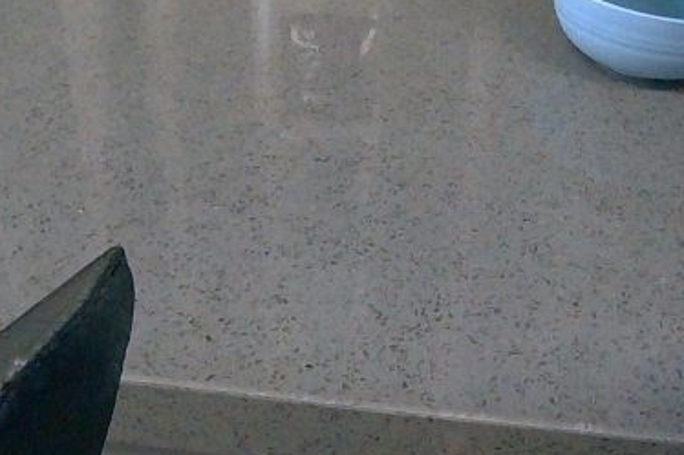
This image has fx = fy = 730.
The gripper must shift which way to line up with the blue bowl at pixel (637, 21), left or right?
right
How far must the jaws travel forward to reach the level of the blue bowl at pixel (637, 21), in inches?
11.7 inches
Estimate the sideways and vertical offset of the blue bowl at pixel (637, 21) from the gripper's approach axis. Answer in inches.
right by 5.6 inches, then down by 3.3 inches
